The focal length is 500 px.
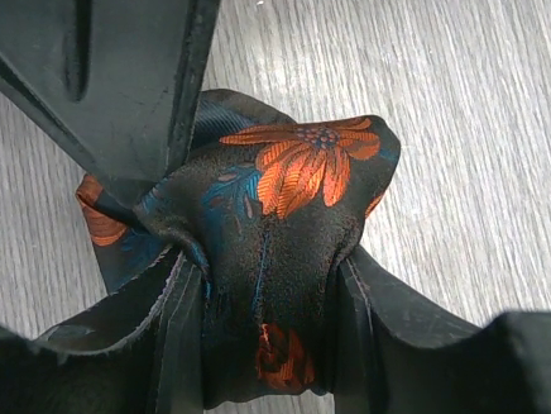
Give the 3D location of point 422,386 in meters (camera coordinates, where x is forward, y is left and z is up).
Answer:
(0.053, -0.016, -0.019)

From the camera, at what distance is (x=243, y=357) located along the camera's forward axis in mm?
116

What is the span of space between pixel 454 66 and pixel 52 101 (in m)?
0.141

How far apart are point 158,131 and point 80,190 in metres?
0.067

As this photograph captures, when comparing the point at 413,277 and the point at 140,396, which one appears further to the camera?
the point at 413,277

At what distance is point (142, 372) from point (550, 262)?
0.525ft

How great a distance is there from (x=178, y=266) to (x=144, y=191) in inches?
0.78

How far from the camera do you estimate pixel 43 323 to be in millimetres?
162

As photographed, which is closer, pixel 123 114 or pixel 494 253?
pixel 123 114

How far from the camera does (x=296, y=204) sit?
0.112 meters

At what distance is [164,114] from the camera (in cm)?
10.2

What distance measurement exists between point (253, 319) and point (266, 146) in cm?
3.9

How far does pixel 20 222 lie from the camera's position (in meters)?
0.163

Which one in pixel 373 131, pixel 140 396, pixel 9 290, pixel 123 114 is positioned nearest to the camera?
pixel 140 396

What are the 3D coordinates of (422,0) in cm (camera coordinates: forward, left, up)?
(18.1, -5.5, 7.7)

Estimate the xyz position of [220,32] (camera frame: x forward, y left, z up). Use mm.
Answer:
(174, 20, 62)

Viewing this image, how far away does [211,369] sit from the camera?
12.0cm

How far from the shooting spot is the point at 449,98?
178mm

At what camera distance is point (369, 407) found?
0.078m

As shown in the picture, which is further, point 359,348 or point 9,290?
point 9,290

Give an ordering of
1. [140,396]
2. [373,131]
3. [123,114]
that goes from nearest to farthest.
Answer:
[140,396] < [123,114] < [373,131]

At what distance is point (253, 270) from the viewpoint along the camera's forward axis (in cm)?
11.2

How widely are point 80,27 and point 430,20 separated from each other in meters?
0.136
